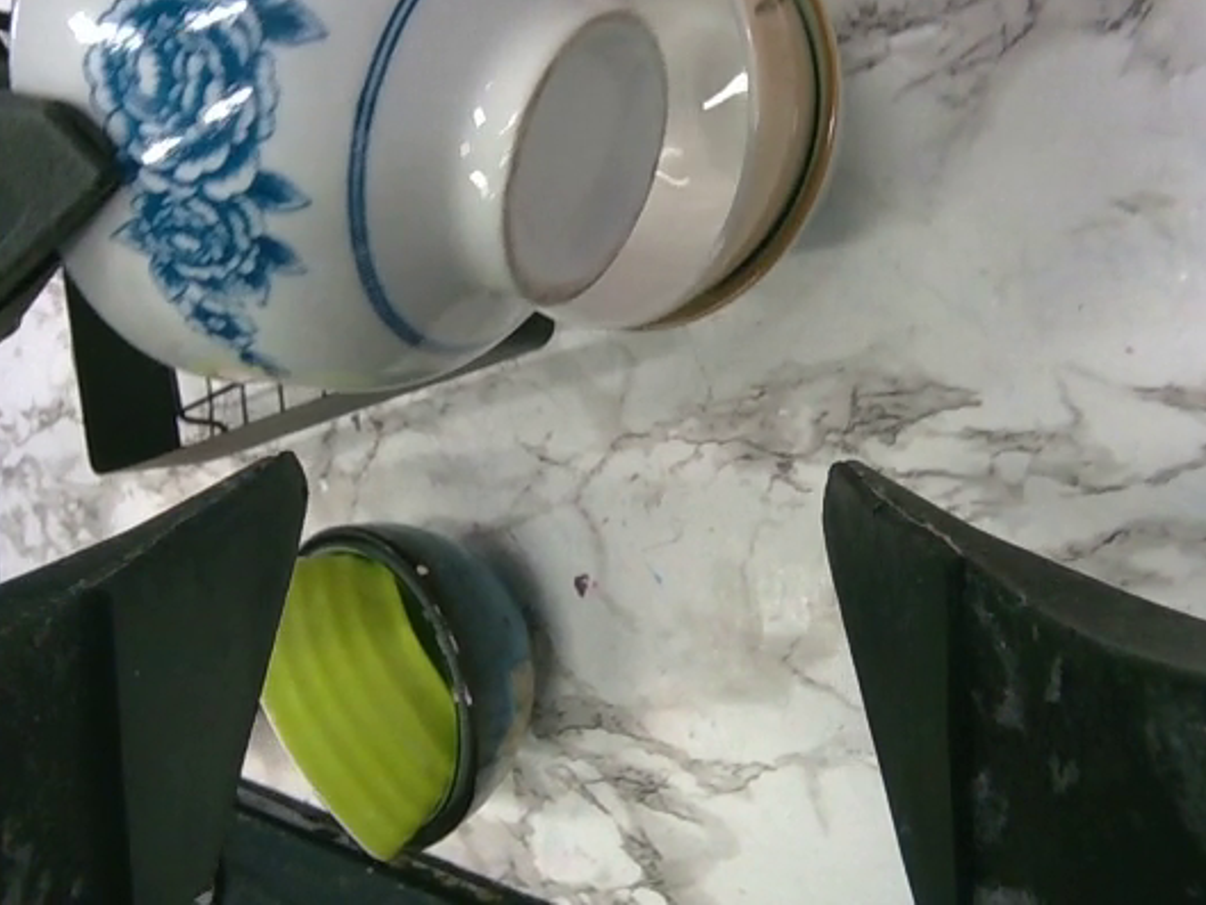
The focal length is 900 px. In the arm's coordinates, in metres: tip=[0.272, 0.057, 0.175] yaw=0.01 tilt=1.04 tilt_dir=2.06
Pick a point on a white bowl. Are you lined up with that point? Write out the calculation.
White bowl: pixel (354, 44)
Spot straight below the gripper: (901, 421)
Error right in the image ≈ 0.004 m
Error up in the image ≈ 0.060 m
Image right, in the arm's axes = (cos(yaw), sin(yaw)) = (cos(0.01), sin(0.01)) = (1.000, 0.010)
Image up, in the arm's axes = (-sin(yaw), cos(yaw)) = (-0.010, 1.000)
Move = error right × image right + error up × image up = 0.004 × (1.000, 0.010) + 0.060 × (-0.010, 1.000) = (0.003, 0.060) m
Goal = tip + move = (0.272, 0.057) + (0.003, 0.060) = (0.275, 0.117) m
Length of the move = √(0.003² + 0.060²) = 0.060 m
Lined up (within 0.02 m)? 0.060 ≥ 0.02, so no
